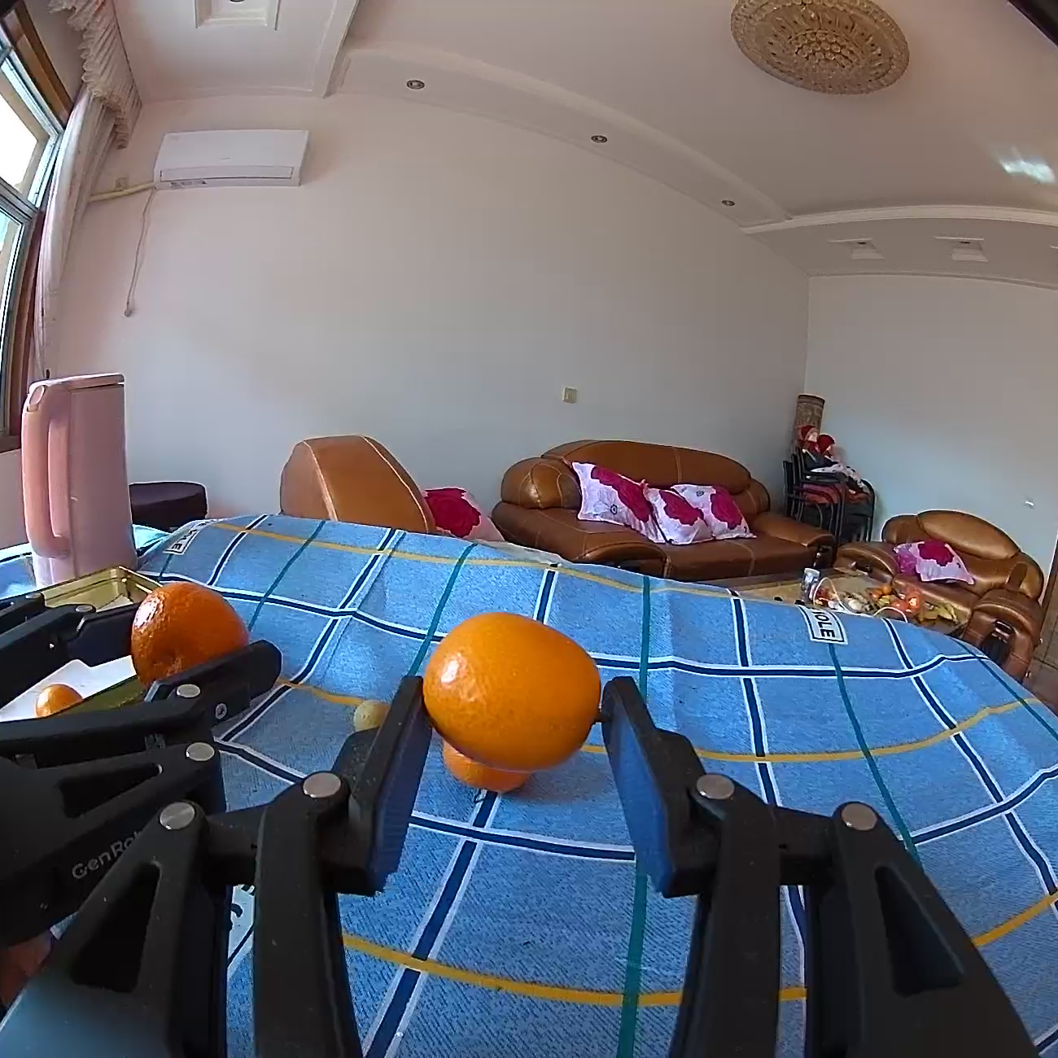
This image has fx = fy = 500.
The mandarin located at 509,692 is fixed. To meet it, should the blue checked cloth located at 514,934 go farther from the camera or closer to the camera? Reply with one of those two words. closer
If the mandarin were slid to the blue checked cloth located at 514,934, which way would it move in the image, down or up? down
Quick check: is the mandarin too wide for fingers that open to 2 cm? yep
